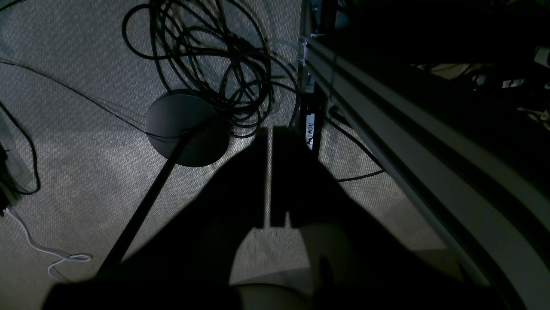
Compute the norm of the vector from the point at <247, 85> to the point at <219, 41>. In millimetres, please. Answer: approximately 148 millimetres
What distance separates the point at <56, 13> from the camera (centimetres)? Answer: approximately 62.6 centimetres
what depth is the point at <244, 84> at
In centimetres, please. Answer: approximately 76.1 centimetres
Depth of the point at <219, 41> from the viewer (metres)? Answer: approximately 0.692 metres
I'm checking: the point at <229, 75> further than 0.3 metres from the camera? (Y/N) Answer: Y
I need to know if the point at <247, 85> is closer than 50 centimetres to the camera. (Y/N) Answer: N
